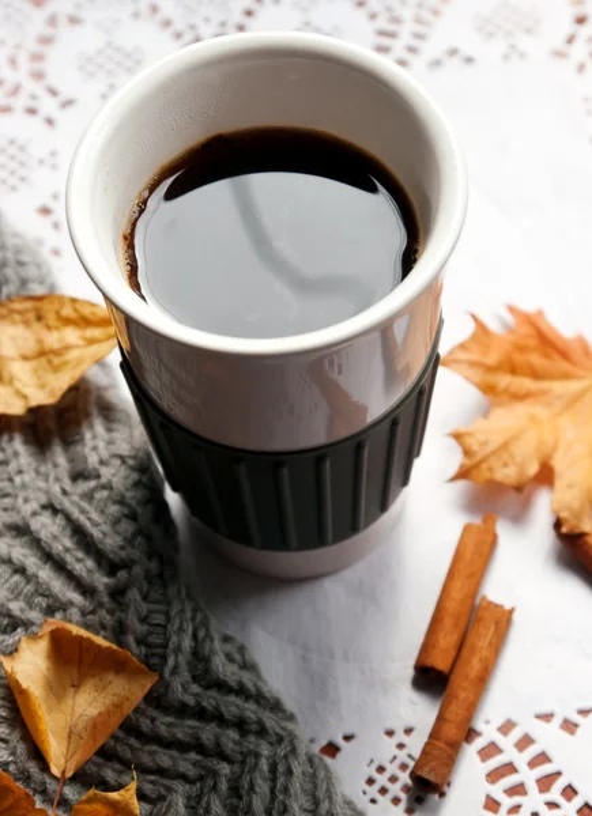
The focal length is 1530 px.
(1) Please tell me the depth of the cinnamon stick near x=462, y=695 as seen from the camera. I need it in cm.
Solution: 42.2 cm
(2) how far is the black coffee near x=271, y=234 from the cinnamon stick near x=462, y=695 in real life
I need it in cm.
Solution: 13.8 cm
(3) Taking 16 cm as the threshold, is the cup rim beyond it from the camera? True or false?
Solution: true
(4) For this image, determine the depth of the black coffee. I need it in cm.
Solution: 38.8 cm
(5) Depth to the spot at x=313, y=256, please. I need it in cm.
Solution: 38.6 cm
